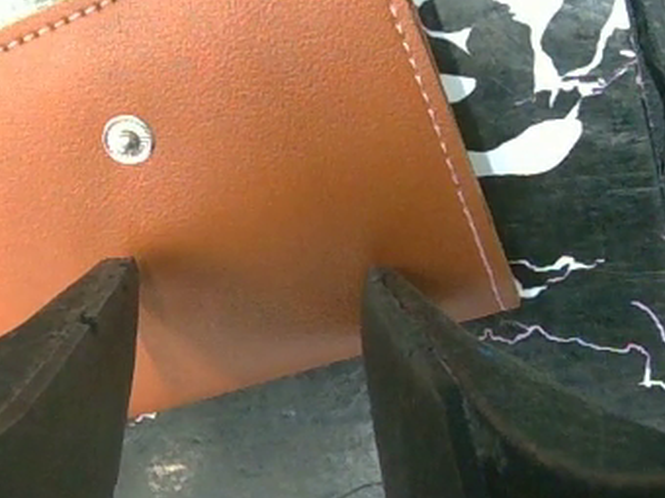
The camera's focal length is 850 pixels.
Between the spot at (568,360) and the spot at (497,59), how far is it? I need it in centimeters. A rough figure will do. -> Approximately 6 cm
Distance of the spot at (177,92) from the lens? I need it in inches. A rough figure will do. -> Approximately 5 in
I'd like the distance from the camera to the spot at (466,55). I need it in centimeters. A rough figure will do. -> Approximately 15 cm
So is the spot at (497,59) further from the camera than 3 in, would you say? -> Yes
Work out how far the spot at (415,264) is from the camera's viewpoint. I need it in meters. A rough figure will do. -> Approximately 0.15 m
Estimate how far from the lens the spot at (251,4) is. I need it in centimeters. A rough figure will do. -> Approximately 13 cm
